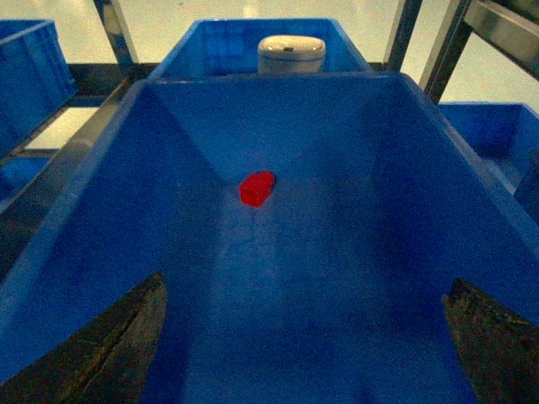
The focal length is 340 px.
### Is the small red block at pixel (x=255, y=189) at a distance of less than 0.23 metres from the tips of the gripper fingers?
no

### Fingertips to the blue tub at pixel (x=304, y=296): how far? No need to be exact. Reply in plain English.
0.31 metres, roughly.

